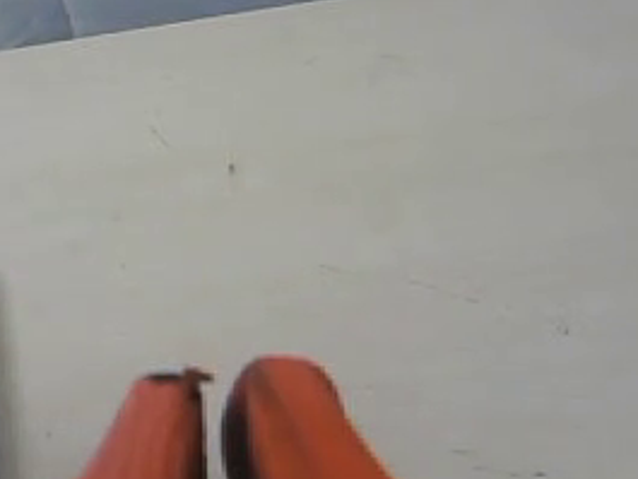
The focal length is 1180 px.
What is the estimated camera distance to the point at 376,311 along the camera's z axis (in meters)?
0.441

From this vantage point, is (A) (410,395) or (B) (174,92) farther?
(B) (174,92)

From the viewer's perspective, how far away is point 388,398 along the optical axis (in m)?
0.404

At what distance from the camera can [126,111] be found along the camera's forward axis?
0.600 meters

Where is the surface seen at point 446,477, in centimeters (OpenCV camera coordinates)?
(3.8, 7.2, 37.3)

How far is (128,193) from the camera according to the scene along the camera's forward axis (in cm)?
53.5

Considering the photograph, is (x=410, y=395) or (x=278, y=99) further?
(x=278, y=99)

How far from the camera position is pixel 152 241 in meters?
0.500

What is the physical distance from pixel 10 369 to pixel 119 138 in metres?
0.167

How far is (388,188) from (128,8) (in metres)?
0.297

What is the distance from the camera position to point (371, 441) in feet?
1.266

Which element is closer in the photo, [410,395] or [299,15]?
[410,395]

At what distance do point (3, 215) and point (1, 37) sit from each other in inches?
9.58

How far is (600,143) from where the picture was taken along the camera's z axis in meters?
0.509

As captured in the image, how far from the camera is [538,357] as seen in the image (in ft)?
1.346

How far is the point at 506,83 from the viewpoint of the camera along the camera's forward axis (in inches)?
22.11

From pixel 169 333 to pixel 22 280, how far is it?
0.082 m

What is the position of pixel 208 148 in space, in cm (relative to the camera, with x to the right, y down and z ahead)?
(-5.2, -4.3, 55.5)

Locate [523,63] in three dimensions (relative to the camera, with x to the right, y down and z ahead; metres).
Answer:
(0.098, -0.084, 0.574)

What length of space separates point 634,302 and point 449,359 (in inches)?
2.68

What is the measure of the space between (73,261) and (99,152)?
8.9 cm
